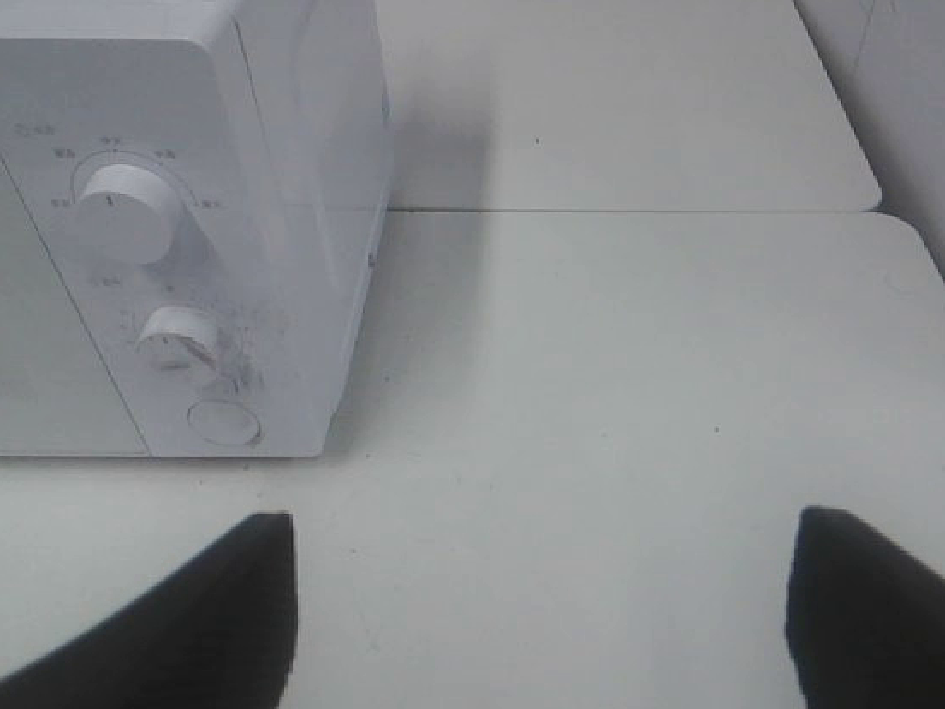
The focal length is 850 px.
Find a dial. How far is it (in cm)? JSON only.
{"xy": [130, 214], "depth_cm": 33.2}
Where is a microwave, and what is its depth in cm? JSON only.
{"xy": [196, 134], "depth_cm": 32.5}
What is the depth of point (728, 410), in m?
0.512
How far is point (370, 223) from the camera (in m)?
0.578
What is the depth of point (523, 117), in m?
0.745
